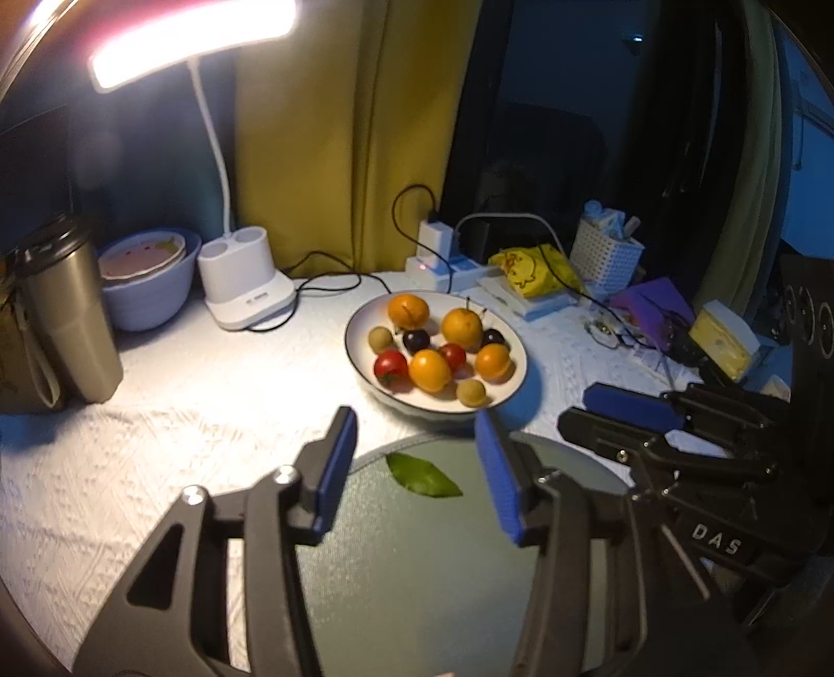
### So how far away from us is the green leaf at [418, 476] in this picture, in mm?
Close to 215 mm.

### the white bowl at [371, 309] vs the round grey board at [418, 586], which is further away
The more distant is the white bowl.

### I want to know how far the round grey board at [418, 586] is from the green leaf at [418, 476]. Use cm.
It comes to 8.2 cm.

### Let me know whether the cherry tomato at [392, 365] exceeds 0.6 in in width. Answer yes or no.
Yes

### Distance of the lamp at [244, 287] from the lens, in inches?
Approximately 13.1 in.

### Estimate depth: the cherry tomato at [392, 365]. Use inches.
Looks like 10.6 in.

